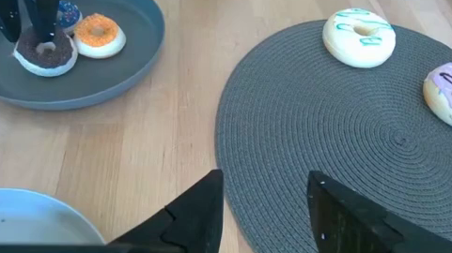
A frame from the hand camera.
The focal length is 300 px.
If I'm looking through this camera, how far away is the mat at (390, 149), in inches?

11.6 inches

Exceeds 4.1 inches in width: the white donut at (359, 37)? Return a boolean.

false

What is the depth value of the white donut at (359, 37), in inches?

13.4 inches

